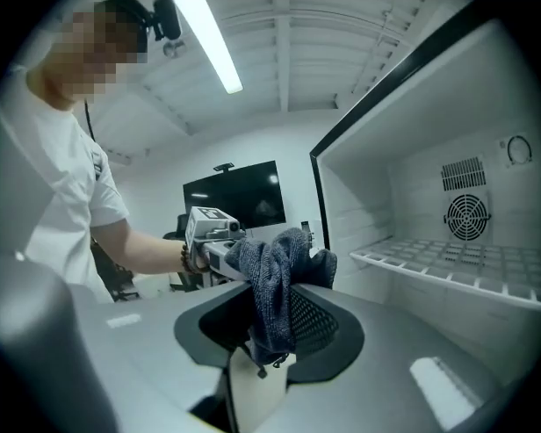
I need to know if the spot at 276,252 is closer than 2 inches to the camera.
no

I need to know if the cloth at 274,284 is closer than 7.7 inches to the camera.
yes

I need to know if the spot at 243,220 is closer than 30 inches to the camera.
no

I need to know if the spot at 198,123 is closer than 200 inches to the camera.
yes

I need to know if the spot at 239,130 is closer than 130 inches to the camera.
yes

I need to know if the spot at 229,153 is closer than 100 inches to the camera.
yes

